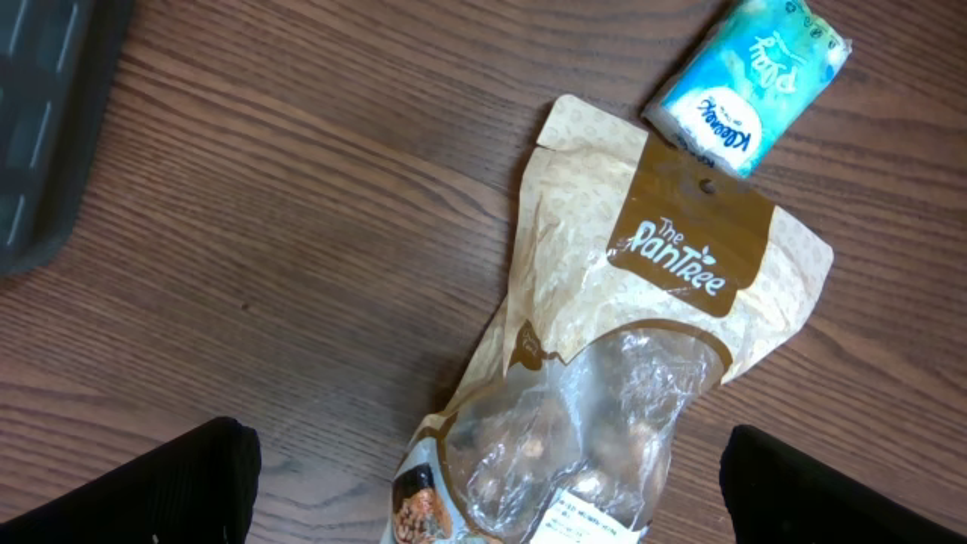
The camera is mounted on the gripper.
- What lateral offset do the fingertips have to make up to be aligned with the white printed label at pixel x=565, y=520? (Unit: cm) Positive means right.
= 3.6
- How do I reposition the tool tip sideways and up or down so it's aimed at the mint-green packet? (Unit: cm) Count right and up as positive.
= [12.0, 6.1]
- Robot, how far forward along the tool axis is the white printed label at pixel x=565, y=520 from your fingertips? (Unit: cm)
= 7.4
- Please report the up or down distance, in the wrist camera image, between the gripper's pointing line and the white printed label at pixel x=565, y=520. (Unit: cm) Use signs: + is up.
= -12.0
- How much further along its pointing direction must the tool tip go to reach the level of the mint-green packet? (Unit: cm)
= 15.5
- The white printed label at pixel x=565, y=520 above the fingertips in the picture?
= no
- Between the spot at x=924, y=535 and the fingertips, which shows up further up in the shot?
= the fingertips
